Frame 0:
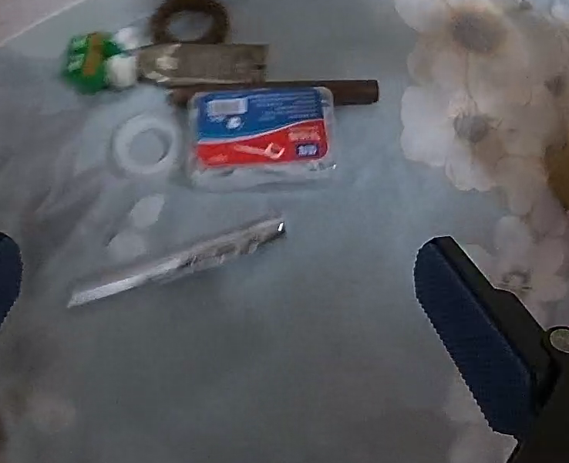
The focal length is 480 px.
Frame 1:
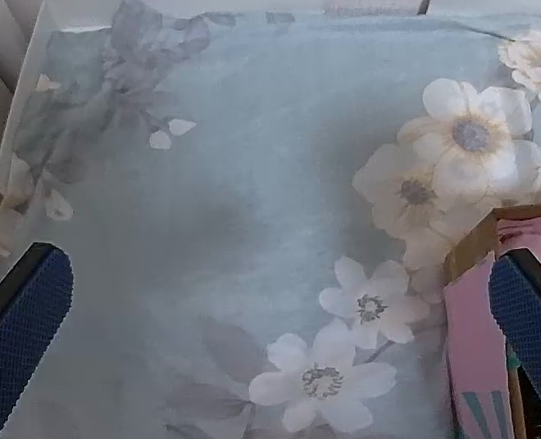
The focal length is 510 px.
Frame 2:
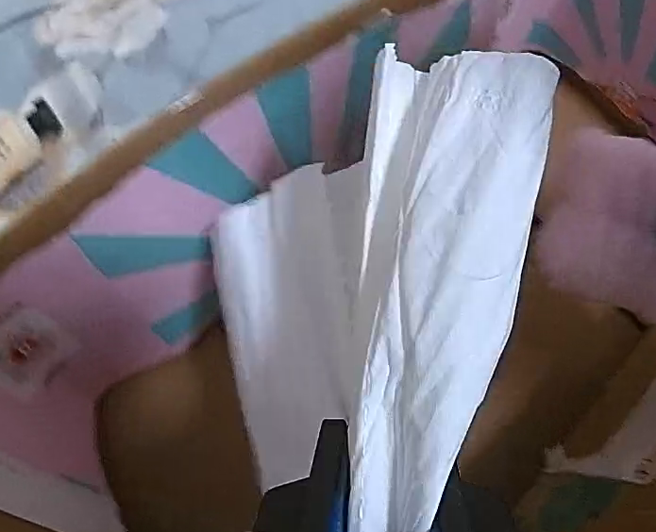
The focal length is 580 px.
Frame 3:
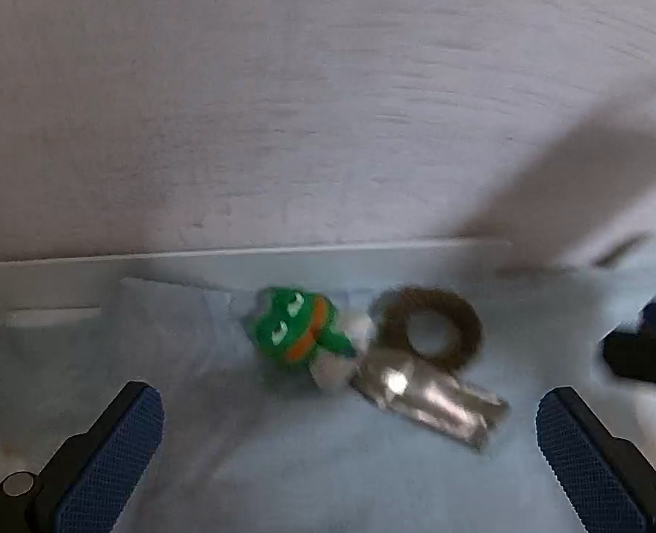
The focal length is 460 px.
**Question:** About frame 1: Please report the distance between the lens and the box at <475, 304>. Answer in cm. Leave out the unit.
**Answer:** 30.0

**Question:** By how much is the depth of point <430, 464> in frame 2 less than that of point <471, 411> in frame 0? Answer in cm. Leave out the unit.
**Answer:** 12.3

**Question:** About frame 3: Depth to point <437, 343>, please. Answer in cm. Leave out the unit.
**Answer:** 21.5

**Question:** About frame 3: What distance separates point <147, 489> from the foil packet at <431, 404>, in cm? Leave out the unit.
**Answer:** 13.1

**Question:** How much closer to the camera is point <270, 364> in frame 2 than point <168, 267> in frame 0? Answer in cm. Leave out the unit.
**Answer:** 7.4

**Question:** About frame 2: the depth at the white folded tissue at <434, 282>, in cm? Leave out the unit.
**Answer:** 11.1

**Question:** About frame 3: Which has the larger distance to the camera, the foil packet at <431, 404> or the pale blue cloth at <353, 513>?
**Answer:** foil packet

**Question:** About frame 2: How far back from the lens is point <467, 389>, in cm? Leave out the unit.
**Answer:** 10.4

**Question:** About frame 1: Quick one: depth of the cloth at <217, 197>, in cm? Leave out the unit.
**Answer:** 39.8

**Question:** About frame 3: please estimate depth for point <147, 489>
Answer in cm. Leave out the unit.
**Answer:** 16.1

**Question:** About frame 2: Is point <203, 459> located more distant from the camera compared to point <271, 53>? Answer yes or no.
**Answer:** Yes.

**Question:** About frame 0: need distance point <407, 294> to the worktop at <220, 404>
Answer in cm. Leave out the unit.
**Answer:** 10.7

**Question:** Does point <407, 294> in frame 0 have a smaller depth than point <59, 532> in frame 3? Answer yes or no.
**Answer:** No.

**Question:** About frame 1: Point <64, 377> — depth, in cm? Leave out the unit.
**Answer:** 34.8

